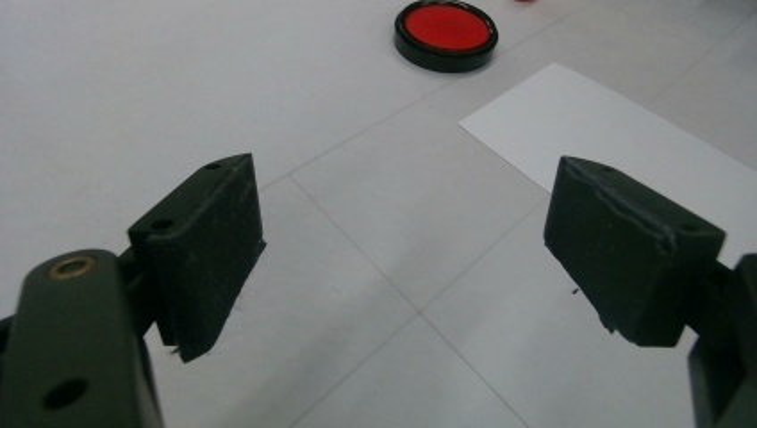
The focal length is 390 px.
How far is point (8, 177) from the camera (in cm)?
17.8
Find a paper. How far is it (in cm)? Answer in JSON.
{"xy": [561, 116], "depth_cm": 23.1}
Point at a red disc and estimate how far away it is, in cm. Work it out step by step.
Position in the image: (445, 25)
Opposite edges: (406, 20), (490, 34)
Span in pixels = √((490 − 406)² + (34 − 20)²) = 85 px
True span ≈ 5.7 cm
Depth = focal length × true span ÷ span in pixels = 390 × 5.7 ÷ 85 = 26.2 cm
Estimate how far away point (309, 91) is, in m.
0.23
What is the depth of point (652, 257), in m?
0.07
